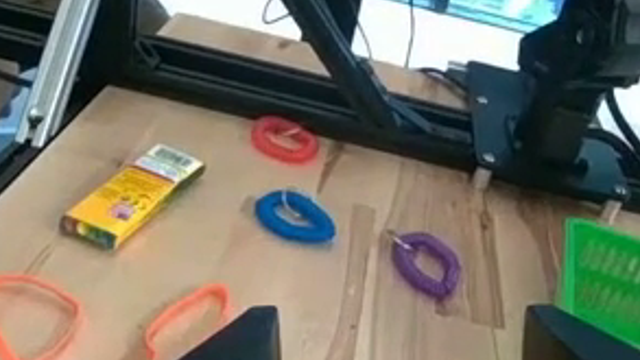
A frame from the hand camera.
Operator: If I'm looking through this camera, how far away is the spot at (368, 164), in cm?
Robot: About 55.4 cm from the camera.
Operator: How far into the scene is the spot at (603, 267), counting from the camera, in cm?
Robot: 43.4 cm from the camera.
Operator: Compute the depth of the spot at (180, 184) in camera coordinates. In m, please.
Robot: It's roughly 0.463 m from the lens.
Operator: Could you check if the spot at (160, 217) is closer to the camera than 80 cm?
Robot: Yes.
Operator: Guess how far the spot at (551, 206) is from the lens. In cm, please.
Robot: 55.3 cm from the camera.
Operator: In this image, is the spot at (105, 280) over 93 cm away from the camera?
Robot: No.
